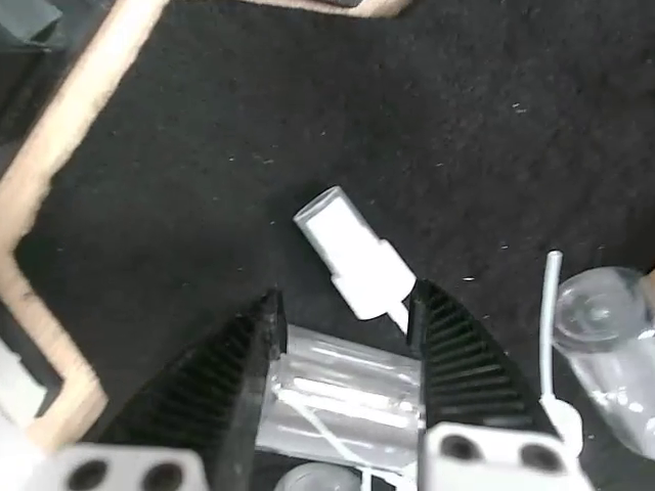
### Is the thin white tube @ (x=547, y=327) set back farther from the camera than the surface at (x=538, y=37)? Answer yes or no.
Yes

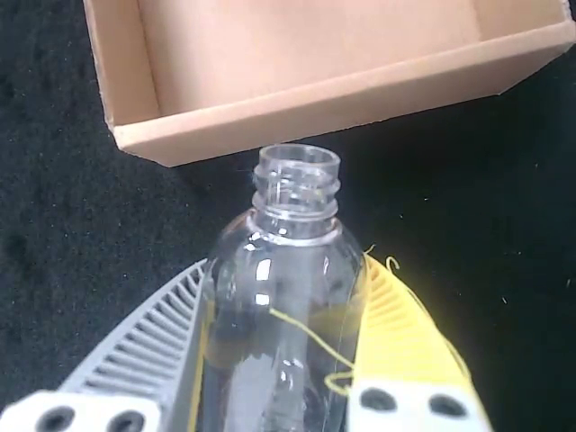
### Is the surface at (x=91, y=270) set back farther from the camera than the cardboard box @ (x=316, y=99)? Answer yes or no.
Yes

